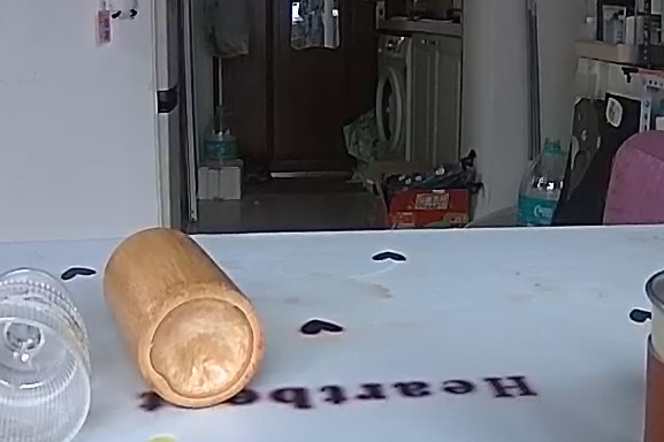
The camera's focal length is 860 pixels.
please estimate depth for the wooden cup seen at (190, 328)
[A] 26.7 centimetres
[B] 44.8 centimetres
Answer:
[B]
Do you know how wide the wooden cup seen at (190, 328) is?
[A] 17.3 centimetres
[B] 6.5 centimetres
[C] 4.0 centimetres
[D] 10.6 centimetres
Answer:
[B]
